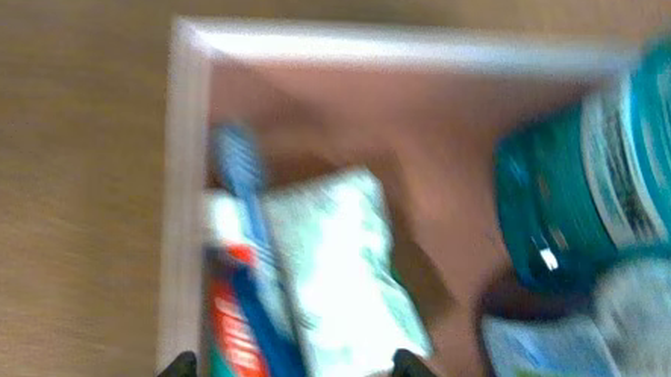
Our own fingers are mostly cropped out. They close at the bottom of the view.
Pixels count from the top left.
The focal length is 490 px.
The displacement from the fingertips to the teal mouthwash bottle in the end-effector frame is 0.12m to the right, 0.01m up and 0.08m forward.
